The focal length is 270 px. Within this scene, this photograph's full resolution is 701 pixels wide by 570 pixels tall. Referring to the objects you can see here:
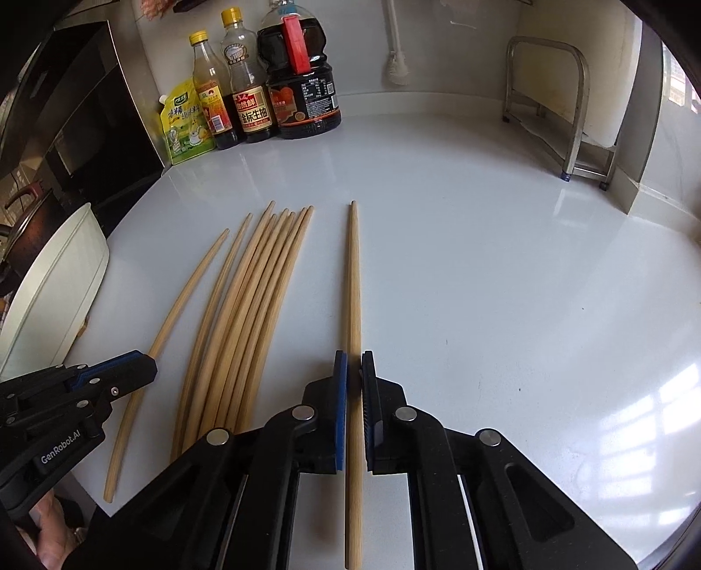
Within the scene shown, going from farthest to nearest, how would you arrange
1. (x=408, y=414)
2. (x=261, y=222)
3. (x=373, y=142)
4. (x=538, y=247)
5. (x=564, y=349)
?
1. (x=373, y=142)
2. (x=261, y=222)
3. (x=538, y=247)
4. (x=564, y=349)
5. (x=408, y=414)

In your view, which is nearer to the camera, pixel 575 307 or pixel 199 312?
pixel 575 307

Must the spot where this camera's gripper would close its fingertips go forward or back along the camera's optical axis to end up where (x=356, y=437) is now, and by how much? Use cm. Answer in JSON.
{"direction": "back", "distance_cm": 2.1}

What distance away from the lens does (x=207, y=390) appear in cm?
13.3

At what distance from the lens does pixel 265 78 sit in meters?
0.296

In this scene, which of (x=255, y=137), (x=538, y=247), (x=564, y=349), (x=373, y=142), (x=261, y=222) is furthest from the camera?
(x=255, y=137)

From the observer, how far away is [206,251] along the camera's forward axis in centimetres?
21.1

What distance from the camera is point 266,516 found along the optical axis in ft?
0.130

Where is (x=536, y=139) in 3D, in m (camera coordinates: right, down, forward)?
(0.247, -0.215, 0.249)

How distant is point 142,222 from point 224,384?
0.324 metres

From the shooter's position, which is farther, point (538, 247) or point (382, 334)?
point (538, 247)

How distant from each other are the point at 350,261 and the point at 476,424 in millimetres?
123

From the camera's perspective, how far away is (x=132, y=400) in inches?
5.11

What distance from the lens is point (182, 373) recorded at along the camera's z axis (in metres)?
0.142

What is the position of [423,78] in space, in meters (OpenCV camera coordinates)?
(0.117, -0.360, 0.318)

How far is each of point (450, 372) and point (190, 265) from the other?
0.216m

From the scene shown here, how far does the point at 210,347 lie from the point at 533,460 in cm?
18.7

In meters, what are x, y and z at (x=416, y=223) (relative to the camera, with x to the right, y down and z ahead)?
(0.048, -0.057, 0.192)

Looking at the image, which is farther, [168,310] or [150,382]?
[168,310]

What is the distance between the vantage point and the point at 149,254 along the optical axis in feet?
0.763

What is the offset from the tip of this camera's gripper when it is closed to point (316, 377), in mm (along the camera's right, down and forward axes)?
(-19, 4, 4)

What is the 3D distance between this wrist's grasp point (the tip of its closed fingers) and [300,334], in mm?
40

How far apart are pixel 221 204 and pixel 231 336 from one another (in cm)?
18.3

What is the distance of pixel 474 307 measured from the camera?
0.472ft

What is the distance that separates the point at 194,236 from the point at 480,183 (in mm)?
283

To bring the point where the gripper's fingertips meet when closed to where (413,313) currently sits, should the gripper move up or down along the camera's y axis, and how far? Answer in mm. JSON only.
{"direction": "up", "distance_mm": 29}

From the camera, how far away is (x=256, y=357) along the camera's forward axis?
5.56 inches
